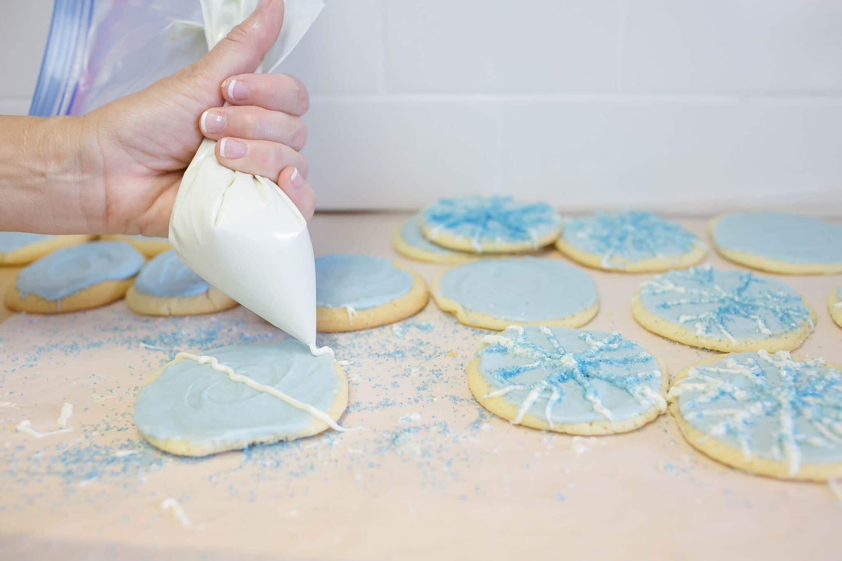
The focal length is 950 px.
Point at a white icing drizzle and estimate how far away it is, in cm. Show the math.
Location: (266, 388)
Endpoints: (180, 352), (343, 430)
Size in the image = √((343 − 180)² + (430 − 352)²) = 181 px
Physical size ≈ 7.2 cm
Depth = focal length × physical size / size in the image = 950 × 7.2 / 181 = 37.8 cm
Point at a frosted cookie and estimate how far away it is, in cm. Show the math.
Location: (240, 399)
Endpoints: (134, 414), (346, 382)
Size in the image = √((346 − 134)² + (414 − 382)²) = 214 px
Physical size ≈ 8.5 cm
Depth = focal length × physical size / size in the image = 950 × 8.5 / 214 = 37.7 cm
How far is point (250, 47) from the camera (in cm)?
40.8
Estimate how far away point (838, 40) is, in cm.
52.7
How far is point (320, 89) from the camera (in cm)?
56.5
